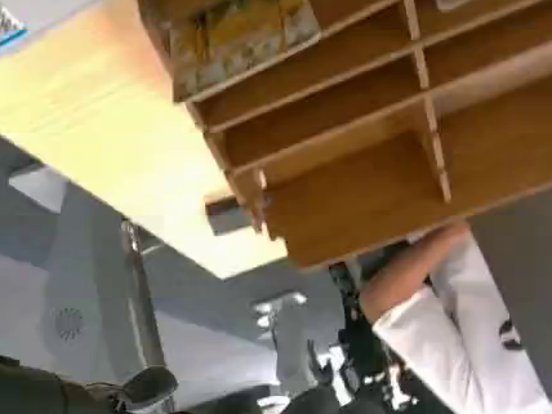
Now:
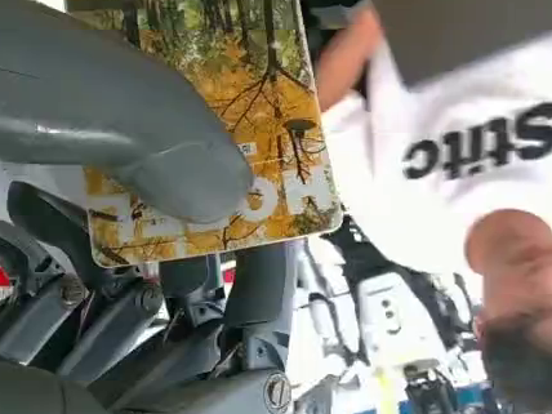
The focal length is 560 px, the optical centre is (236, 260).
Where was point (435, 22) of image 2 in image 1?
out of view
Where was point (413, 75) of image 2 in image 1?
out of view
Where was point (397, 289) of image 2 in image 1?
out of view
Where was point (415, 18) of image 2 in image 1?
out of view
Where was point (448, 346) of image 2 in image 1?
out of view
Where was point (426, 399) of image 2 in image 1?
out of view
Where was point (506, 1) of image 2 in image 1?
out of view
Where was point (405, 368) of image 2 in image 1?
out of view
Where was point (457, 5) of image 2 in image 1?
out of view
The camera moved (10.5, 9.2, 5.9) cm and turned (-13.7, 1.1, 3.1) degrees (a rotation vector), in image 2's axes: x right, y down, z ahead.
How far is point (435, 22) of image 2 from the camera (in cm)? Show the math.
Same point in image 1: out of view, so can't triangulate
Estimated depth ≈ 32.0 cm
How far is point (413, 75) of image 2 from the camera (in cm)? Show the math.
Same point in image 1: out of view, so can't triangulate
Estimated depth ≈ 32.0 cm
